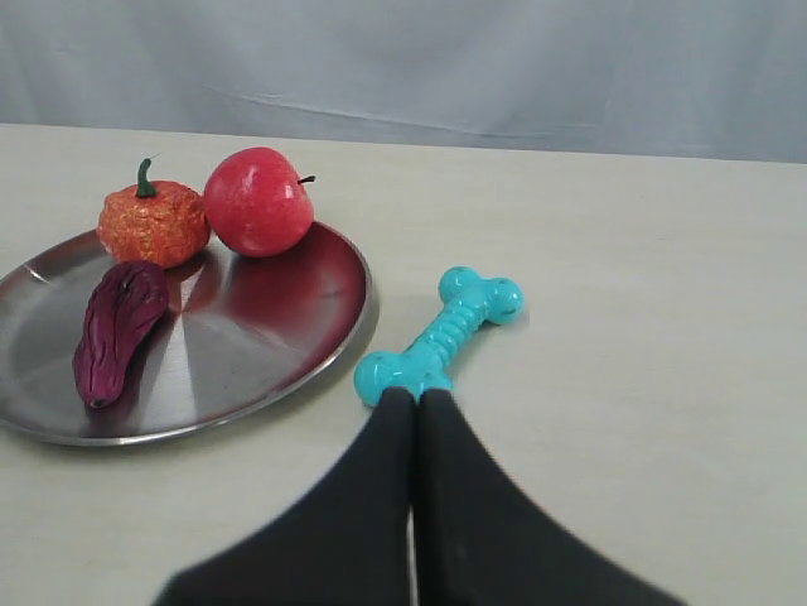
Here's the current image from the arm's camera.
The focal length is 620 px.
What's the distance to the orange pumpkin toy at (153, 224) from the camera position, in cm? 45.5
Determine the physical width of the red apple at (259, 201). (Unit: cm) 8.0
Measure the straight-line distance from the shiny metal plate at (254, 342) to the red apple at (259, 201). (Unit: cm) 10.8
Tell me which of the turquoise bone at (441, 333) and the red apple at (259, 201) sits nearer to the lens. turquoise bone
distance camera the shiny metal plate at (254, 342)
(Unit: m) 0.407
